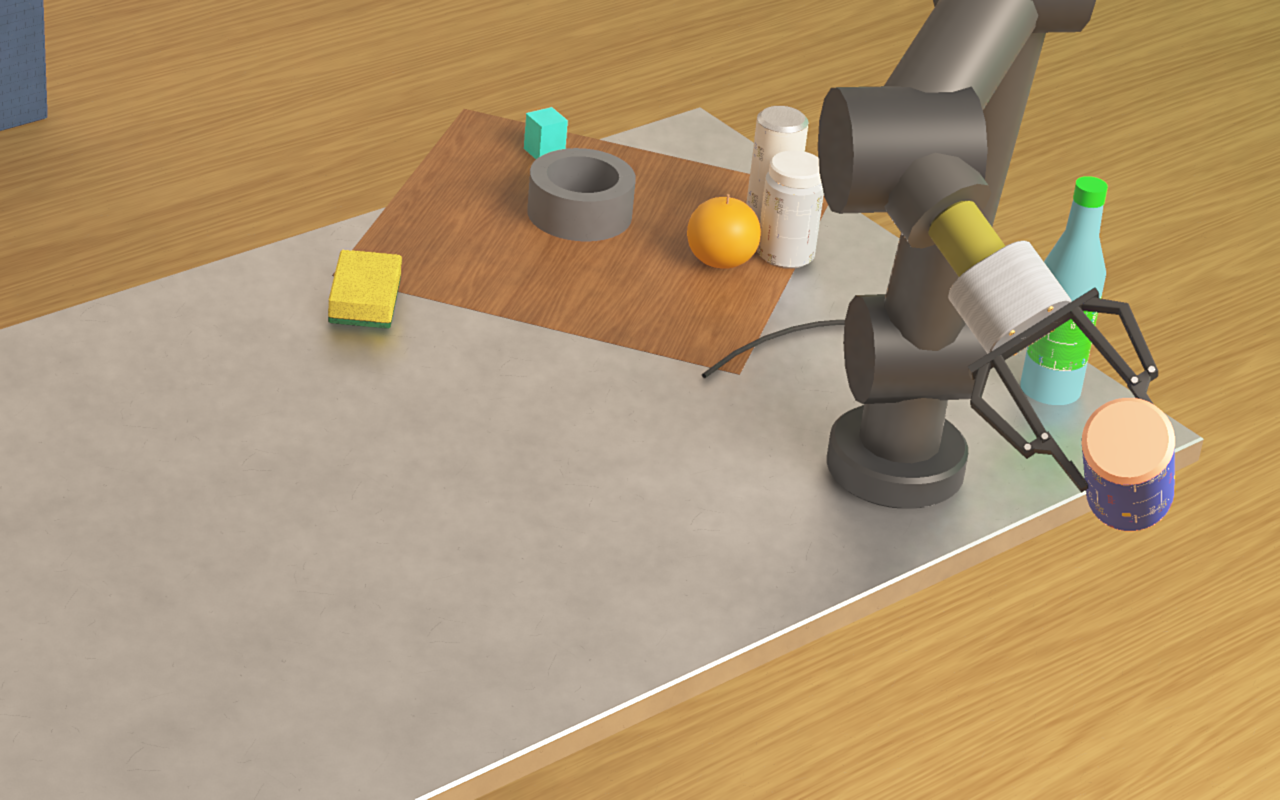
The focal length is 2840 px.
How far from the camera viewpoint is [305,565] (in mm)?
2457

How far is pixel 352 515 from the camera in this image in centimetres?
252.1

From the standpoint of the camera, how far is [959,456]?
2.62 m

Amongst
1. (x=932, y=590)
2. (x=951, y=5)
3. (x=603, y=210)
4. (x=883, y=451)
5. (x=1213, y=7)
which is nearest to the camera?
(x=951, y=5)

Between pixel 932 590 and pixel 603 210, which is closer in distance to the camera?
pixel 603 210

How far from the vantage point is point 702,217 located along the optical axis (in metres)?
2.88

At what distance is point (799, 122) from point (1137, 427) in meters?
0.94

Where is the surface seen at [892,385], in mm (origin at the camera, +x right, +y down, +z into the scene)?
(225, -13, 2532)

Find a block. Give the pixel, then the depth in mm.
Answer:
(544, 132), 3050 mm

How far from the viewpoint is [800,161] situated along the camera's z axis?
2.89 meters

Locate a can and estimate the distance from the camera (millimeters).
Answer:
(1129, 464), 2032 millimeters

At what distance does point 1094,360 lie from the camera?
4375 mm

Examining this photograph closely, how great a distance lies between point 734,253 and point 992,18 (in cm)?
70.1

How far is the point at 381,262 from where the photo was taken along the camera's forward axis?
2.82 metres

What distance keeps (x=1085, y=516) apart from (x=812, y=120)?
1.16 m

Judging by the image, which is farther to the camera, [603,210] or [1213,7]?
[1213,7]

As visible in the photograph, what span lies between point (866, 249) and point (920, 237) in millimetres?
788

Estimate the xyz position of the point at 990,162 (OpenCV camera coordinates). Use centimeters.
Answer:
(29.3, -19.9, 237.5)

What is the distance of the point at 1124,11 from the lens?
5.40 meters
